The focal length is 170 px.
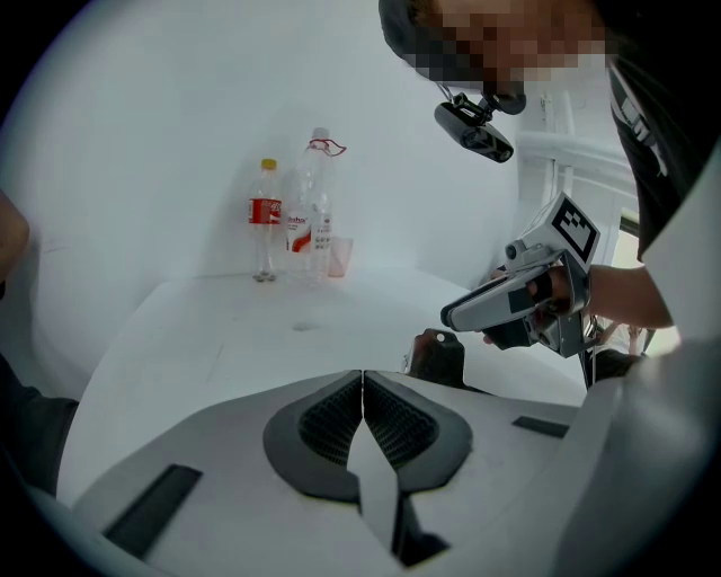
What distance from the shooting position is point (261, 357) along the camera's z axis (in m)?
0.16

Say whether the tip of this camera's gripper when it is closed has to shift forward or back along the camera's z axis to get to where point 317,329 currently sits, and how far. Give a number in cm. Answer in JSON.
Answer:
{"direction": "forward", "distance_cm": 11.7}

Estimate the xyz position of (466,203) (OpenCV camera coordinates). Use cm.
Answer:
(52.1, -42.0, 72.1)

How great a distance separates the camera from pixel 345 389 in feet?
0.28

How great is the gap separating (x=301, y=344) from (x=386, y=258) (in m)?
0.47

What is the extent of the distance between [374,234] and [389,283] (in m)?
0.17

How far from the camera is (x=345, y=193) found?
0.42 metres

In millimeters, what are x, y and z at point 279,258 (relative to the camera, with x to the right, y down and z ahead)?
(-191, -67, 371)

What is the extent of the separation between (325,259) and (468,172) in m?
0.83

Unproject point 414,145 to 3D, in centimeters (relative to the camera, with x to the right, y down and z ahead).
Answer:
(17.2, -47.0, 45.7)

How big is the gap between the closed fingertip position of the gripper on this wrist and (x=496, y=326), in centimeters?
12.8

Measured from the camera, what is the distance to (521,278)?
114 millimetres

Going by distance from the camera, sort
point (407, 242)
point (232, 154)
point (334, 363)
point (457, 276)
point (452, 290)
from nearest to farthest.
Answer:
point (334, 363), point (232, 154), point (452, 290), point (407, 242), point (457, 276)

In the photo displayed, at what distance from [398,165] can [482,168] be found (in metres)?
0.66

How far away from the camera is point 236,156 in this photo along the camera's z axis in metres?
0.25

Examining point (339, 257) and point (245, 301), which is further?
point (339, 257)

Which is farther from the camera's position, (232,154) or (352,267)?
(352,267)

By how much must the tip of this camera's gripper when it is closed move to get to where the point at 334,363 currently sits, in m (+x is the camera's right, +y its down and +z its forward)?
(-0.039, 0.030, 0.067)

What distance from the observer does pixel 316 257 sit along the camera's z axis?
32.3 cm

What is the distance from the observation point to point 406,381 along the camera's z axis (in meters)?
0.09

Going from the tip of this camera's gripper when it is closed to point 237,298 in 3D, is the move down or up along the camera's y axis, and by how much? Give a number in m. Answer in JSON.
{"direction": "up", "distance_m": 0.035}

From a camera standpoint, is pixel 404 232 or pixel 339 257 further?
pixel 404 232

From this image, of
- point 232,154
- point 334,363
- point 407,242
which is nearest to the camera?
point 334,363

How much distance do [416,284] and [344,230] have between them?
26.1 centimetres

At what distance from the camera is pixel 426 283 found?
512 millimetres

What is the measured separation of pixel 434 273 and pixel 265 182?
2.419 ft

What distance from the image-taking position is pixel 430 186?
56.3 centimetres
